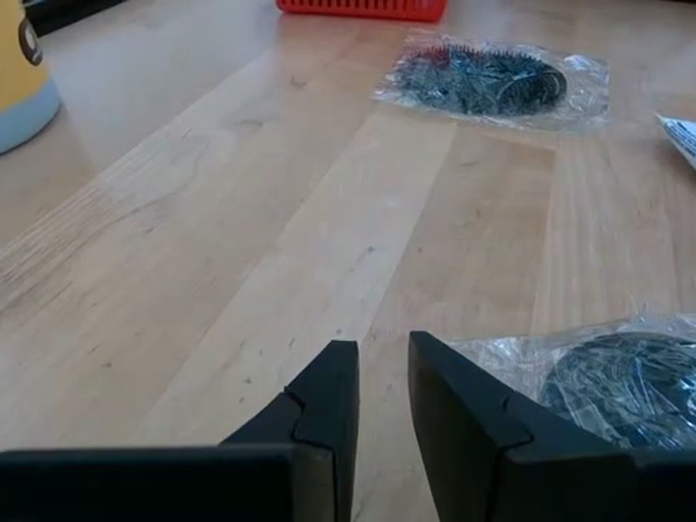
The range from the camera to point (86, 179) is 8.0 inches.
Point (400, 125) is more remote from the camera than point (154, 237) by 2.6 inches.
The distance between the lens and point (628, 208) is 7.8 inches.
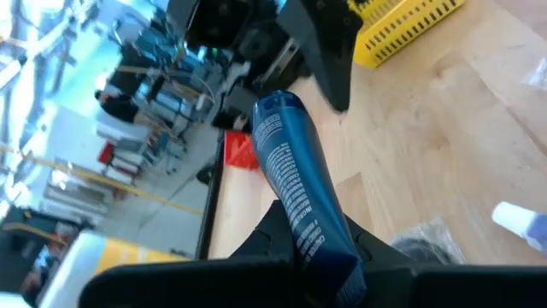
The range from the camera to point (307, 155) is 3.2 inches.
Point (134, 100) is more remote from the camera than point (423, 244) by 158.6 inches.
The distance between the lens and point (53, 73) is 148.4 inches.
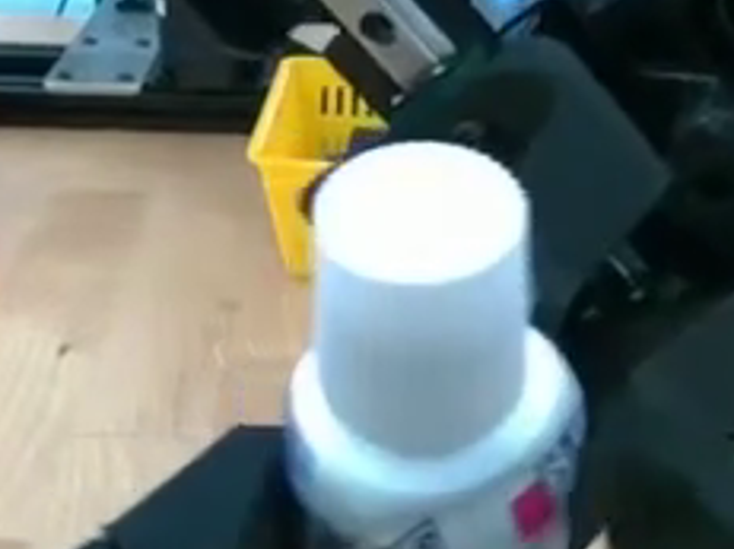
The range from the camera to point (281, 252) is 17.1 inches.
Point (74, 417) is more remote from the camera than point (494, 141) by 7.8 inches.
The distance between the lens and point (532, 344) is 3.5 inches.
